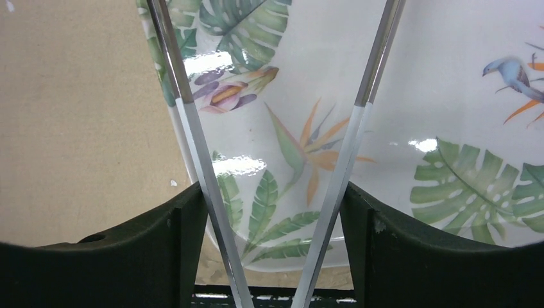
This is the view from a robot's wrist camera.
(1) What's the 3D distance the spot at (172, 166) to the spot at (20, 182) in centimeters? Roughly is fine. Just the number.
Solution: 14
(2) What's the distance to the spot at (314, 202) from the camera position in centimeters? Roughly is fine. Just the number.
Solution: 20
(3) How far does the spot at (172, 166) lie from the point of view of this shot in centimeters? Roughly is fine. Just the number.
Solution: 21
(4) depth of the spot at (369, 142)
[centimeters] Roughly is fine. Just the number.
Solution: 18
(5) Say the depth of the spot at (147, 268). [centimeters] Roughly is fine. Just the number.
Solution: 8
(6) For this image, is the spot at (182, 179) less than 50cm away from the camera?
Solution: yes
